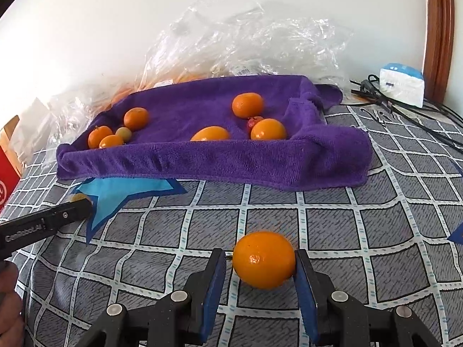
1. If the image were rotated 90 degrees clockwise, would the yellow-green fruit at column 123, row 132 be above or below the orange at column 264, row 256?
above
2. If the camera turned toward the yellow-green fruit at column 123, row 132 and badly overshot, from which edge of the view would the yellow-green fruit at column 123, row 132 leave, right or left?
right
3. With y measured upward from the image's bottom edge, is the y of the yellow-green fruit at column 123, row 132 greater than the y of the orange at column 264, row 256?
yes
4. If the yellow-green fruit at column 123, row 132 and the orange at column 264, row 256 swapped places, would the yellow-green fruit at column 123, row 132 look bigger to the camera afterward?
yes
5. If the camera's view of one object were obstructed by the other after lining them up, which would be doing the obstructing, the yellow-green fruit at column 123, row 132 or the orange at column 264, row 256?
the orange
